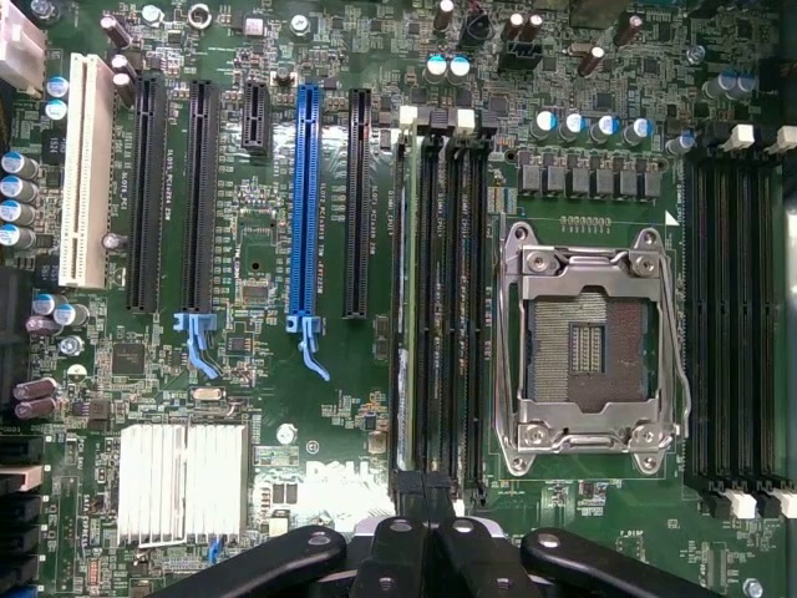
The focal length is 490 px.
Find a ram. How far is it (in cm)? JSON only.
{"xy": [401, 300], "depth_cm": 19.1}
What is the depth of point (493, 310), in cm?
20.1
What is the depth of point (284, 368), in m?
0.194
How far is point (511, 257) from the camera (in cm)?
20.1
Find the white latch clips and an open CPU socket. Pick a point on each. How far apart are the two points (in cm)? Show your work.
White latch clips: pixel (411, 115), depth ≈ 18.3 cm
Open CPU socket: pixel (592, 338), depth ≈ 20.2 cm
Offset in the image plane ≈ 11.3 cm
Depth offset = 20.2 - 18.3 = 1.9 cm
Distance = √(offset in the image plane² + depth offset²) = √(11.3² + 1.9²) = 11.5 cm
